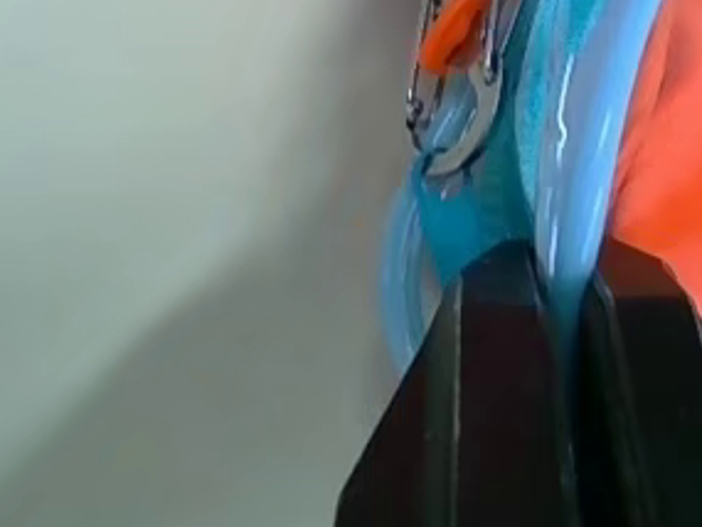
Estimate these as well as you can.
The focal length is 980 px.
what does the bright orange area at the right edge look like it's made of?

Fabric

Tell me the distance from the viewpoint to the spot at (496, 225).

0.096 m

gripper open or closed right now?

Closed on the blue tubing

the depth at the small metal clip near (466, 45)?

0.104 m

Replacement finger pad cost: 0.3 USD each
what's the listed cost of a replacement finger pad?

A replacement finger pad costs 0.3 USD.

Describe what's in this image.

Dark gripper fingers are pinching a shiny blue tube-like edge beside orange and teal fabric, with a metal clip hanging near the top against a pale surface.

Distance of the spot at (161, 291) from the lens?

0.127 m

